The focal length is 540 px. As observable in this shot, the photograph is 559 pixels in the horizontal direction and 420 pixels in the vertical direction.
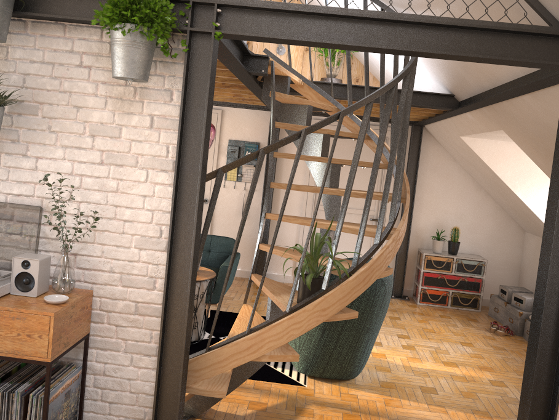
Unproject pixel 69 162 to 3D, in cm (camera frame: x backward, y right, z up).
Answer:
(-290, -112, 25)

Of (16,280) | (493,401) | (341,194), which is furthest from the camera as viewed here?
(493,401)

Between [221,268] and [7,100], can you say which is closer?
[7,100]

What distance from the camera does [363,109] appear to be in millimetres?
6148

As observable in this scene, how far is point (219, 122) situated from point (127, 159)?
15.6 ft

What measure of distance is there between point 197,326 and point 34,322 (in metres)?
2.53

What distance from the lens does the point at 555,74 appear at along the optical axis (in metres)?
2.83

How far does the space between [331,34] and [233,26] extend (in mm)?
496

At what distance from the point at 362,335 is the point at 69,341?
7.79 ft

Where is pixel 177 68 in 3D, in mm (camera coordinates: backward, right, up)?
(-2813, -530, 733)

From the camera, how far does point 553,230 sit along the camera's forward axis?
2.67 metres

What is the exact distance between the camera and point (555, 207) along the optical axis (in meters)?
2.67

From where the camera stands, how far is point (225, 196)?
7651 mm

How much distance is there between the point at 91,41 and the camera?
112 inches

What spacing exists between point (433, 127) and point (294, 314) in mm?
4484

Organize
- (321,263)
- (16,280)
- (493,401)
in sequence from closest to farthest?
1. (16,280)
2. (321,263)
3. (493,401)

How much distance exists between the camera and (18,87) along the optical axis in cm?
289

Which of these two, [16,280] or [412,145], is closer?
[16,280]

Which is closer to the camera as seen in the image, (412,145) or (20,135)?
(20,135)

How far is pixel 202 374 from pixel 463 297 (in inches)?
196

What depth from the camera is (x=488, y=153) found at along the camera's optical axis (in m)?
6.11

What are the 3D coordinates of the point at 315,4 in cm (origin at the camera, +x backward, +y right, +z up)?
(-672, 45, 257)

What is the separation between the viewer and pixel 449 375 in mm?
4835
